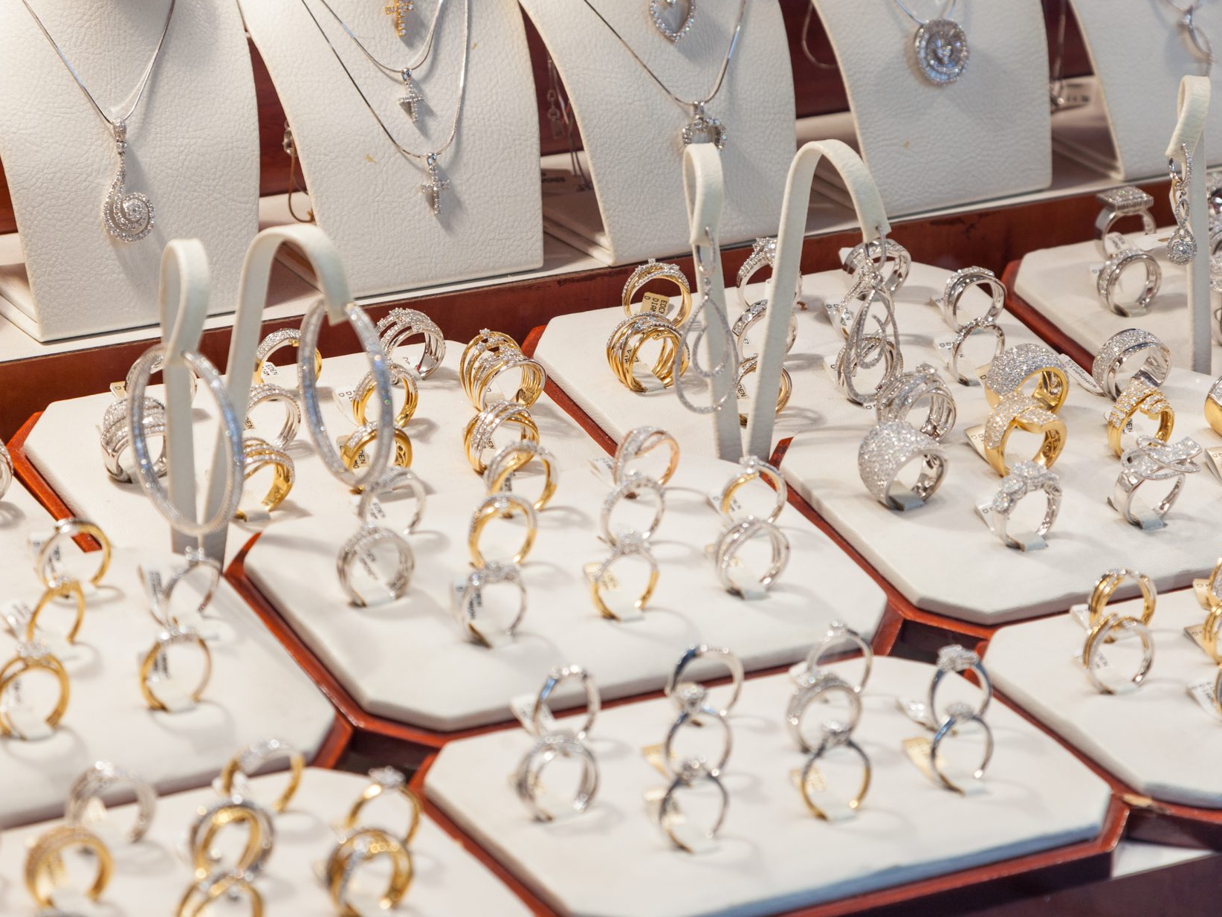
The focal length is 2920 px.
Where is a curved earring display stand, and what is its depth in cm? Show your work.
Pixel: (791, 267)
Edges: (745, 445), (841, 141)
Apparent span = √((841 - 745)² + (445 - 141)²) = 319 px
Physical span ≈ 9.4 cm
Depth = focal length × physical span / apparent span = 2920 × 9.4 / 319 = 86.0 cm
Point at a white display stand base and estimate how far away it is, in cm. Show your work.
Pixel: (559, 599)
Edges: (34, 462), (878, 622)
Apparent span = √((878 - 34)² + (622 - 462)²) = 859 px
Physical span ≈ 24.1 cm
Depth = focal length × physical span / apparent span = 2920 × 24.1 / 859 = 81.9 cm
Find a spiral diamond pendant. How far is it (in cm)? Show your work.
Pixel: (125, 202)
Edges: (114, 124), (131, 242)
Apparent span = √((131 - 114)² + (242 - 124)²) = 119 px
Physical span ≈ 3.8 cm
Depth = focal length × physical span / apparent span = 2920 × 3.8 / 119 = 93.2 cm
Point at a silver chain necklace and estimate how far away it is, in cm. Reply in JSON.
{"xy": [116, 196], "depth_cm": 91.9}
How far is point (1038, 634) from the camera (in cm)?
81.4
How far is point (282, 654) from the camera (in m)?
0.786
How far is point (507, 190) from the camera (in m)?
0.975
